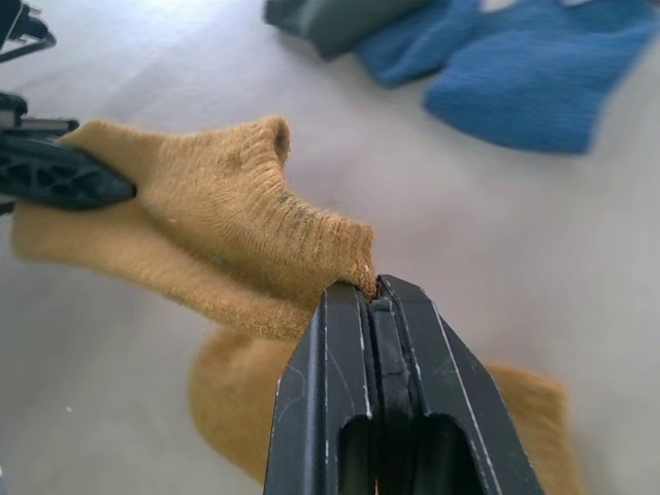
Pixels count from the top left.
The image puts the surface at x=614, y=73 at a depth of 180 millimeters.
Along the camera's viewing axis, the surface at x=376, y=357 is 66 millimeters out.
Ranking the surface at x=261, y=33 and the surface at x=154, y=196 by depth, the farther comes out as the surface at x=261, y=33.
A string stretched from the surface at x=614, y=73 to the surface at x=531, y=46 would measure 39 millimeters.
Out of the surface at x=117, y=193 and the surface at x=531, y=46, the one further from the camera is the surface at x=531, y=46.
The Euclidean distance from the surface at x=117, y=193 to the surface at x=376, y=357 measures 146 millimeters.
